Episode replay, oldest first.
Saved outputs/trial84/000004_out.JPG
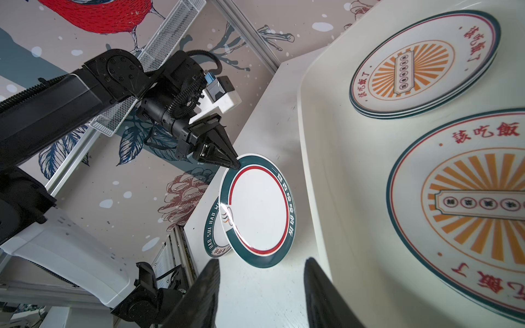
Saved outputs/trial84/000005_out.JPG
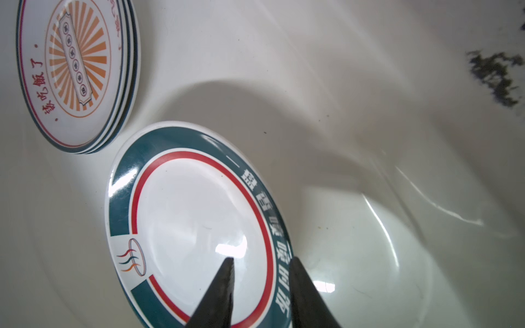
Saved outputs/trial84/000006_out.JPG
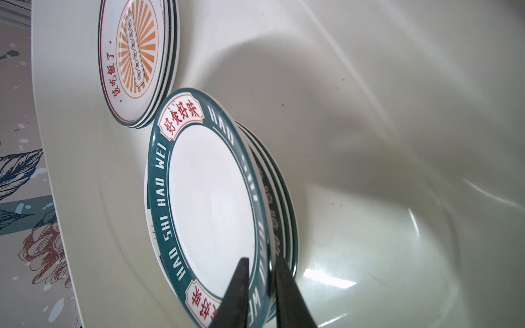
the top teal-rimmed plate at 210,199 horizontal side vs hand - left
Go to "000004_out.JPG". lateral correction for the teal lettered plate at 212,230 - left
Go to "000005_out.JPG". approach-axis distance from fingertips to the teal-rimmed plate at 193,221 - 2.2 inches
